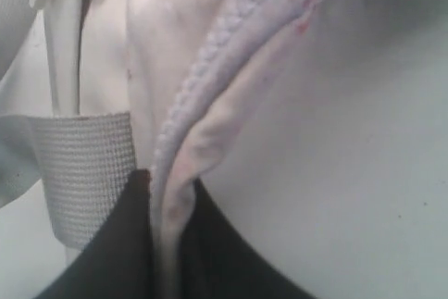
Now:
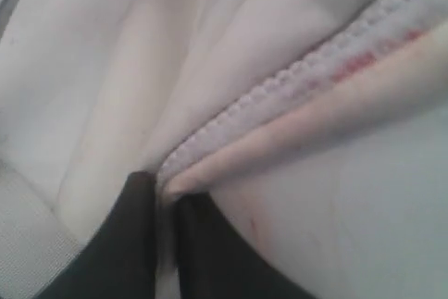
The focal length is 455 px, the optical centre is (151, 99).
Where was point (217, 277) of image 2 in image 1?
on the gripper
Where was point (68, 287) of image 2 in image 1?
on the gripper
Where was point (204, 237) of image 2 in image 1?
on the gripper
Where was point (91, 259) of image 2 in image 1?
on the gripper
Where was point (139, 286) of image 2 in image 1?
on the gripper
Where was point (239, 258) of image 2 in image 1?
on the gripper
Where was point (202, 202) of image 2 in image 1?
on the gripper
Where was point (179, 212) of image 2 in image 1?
on the gripper
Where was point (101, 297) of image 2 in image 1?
on the gripper
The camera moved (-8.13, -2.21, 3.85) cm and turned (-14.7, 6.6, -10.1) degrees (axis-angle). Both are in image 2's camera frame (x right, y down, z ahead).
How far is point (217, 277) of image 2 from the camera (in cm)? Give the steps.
Same point in image 1: it moves with the camera, so can't triangulate
Estimated depth ≈ 7.3 cm
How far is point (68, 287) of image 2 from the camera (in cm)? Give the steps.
Same point in image 1: it moves with the camera, so can't triangulate
Estimated depth ≈ 7.1 cm
